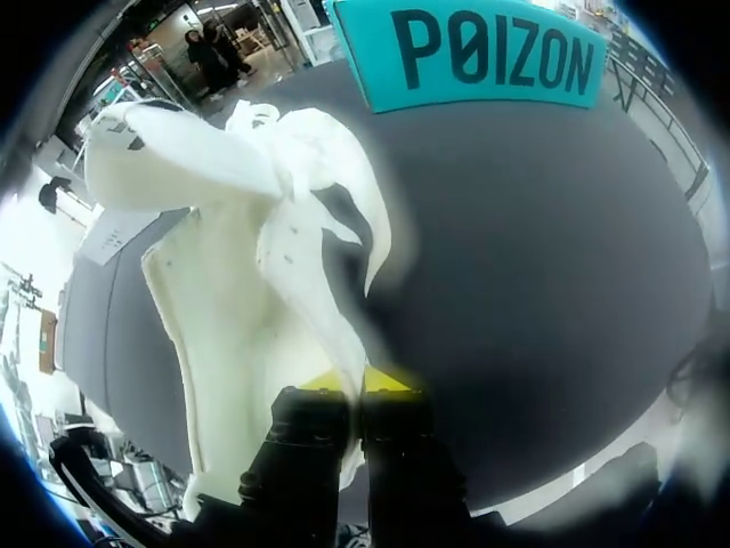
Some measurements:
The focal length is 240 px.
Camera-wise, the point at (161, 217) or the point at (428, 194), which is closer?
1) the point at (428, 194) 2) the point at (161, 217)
1)
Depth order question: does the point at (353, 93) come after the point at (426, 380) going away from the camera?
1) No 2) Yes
2)
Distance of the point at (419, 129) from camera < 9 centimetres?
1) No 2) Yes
1)
